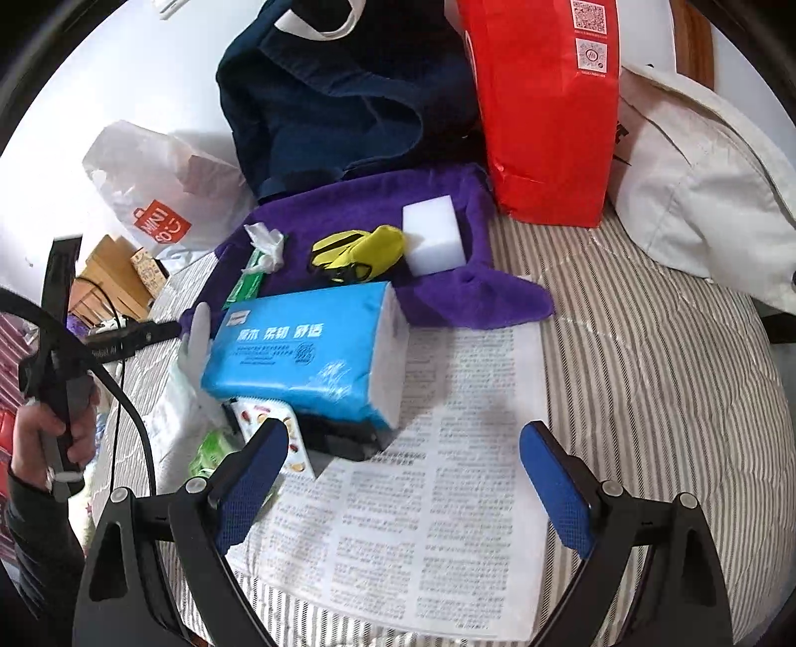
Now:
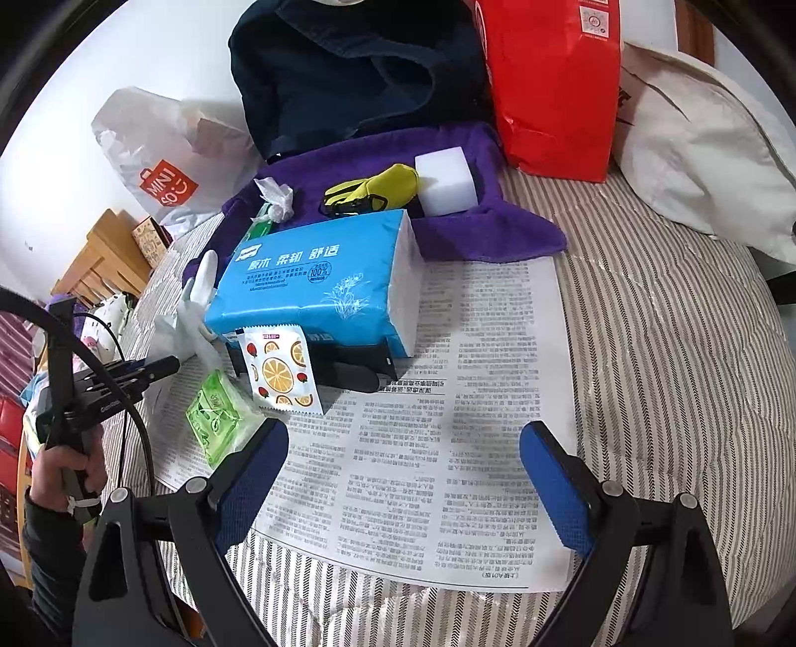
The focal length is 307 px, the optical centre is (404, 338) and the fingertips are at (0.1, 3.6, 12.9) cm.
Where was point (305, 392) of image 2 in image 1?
[298, 460]
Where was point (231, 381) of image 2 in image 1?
[228, 439]
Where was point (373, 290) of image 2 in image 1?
[355, 379]
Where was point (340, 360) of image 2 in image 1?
[329, 432]
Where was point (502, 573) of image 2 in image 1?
[474, 624]
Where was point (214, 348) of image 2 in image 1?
[211, 407]
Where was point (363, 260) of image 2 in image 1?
[346, 343]
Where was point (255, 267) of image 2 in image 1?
[245, 337]
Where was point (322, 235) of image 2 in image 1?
[307, 309]
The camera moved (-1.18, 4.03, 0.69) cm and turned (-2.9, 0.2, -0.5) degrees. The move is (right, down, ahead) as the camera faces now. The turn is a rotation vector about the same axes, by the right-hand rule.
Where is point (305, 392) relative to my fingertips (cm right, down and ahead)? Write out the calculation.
In image 1: (298, 460)
Lens distortion: too large to triangulate
Estimated depth ≈ 19.2 cm
Right of the camera ≈ -6.5 cm
Down from the camera ≈ 3.5 cm
From the fingertips = (right, down, depth) − fingertips = (-6.5, 3.5, 19.2) − (0.1, 3.6, 12.9) = (-6.6, -0.1, 6.3) cm
Between the fingers? no
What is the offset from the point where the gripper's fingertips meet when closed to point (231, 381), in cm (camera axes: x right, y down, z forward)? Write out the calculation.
In image 1: (228, 439)
Lens distortion: too large to triangulate
Estimated depth ≈ 21.8 cm
Right of the camera ≈ -14.0 cm
Down from the camera ≈ 3.4 cm
From the fingertips = (right, down, depth) − fingertips = (-14.0, 3.4, 21.8) − (0.1, 3.6, 12.9) = (-14.1, -0.2, 8.9) cm
Between the fingers? no
